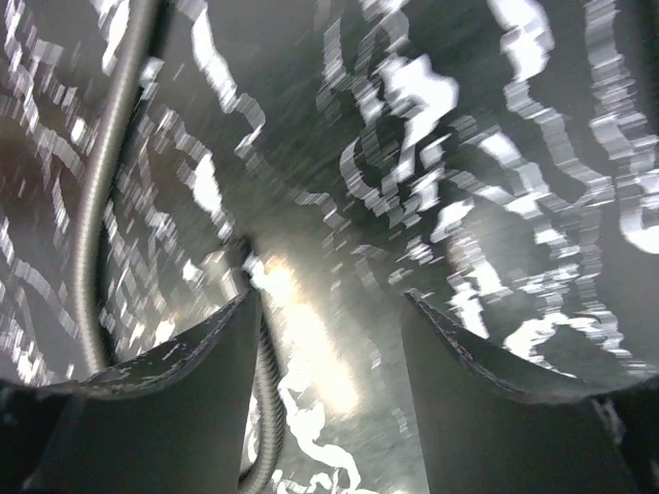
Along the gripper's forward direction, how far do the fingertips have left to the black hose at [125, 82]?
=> 5.2 in
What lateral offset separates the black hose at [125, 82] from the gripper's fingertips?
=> 4.4 in left
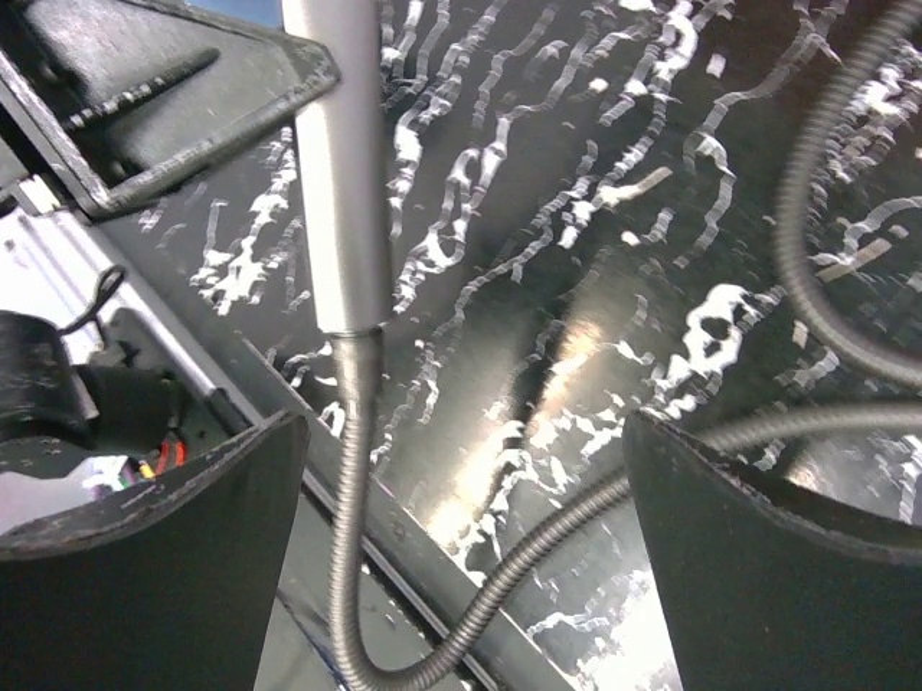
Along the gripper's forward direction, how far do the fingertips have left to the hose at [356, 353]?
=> 2.2 in
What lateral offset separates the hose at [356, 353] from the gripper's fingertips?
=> 1.6 in left
